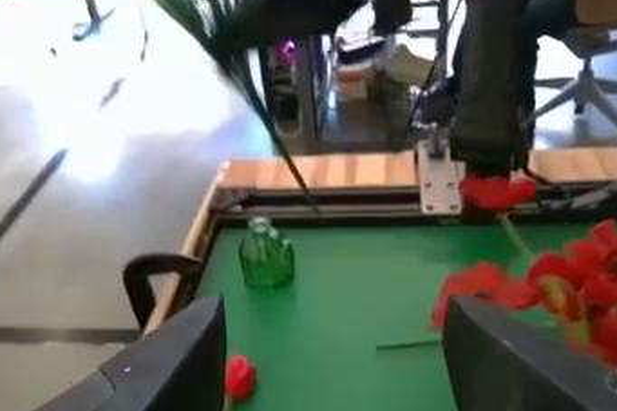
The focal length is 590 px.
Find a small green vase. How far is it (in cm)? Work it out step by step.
Location: (265, 247)
Opposite edges: (266, 219), (266, 288)
Span in pixels = 288 − 219 = 69 px
Real span ≈ 8.4 cm
Distance from the camera = focal length × real span ÷ span in pixels = 590 × 8.4 ÷ 69 = 71.8 cm
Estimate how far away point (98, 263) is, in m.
2.200
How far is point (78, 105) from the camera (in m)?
3.429
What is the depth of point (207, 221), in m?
0.828
